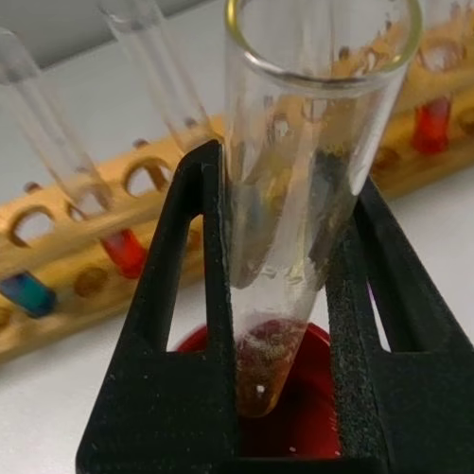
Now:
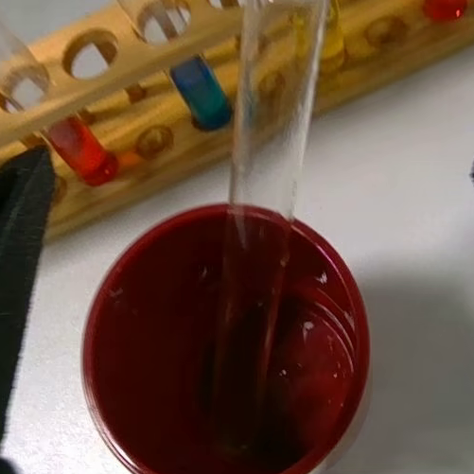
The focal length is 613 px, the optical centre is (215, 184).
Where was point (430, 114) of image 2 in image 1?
[418, 231]
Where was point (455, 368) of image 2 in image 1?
hidden
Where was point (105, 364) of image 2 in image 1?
hidden
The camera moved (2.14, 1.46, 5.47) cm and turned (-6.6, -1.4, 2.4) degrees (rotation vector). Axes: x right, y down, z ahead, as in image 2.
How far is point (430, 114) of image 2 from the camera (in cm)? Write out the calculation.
Match in image 1: (418, 231)
Lens distortion: small
Corrected for the turn = (418, 231) rotated by (6.6, 1.4, -2.4) degrees = (435, 151)
Parallax in y = 151 - 114 = 37 px
Pixels from centre = 151 - 184 = -33 px
Depth = (focal length · move down - pixels from centre · move ahead) / parallax = (613 · 1.46 - (-33) · 5.47) / 37 = (894.98 - (-180.51)) / 37 = 1075.49 / 37 = 29.1 cm
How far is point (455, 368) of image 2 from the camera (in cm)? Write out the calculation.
Match in image 1: hidden, so can't triangulate
Estimated depth ≈ 23.7 cm
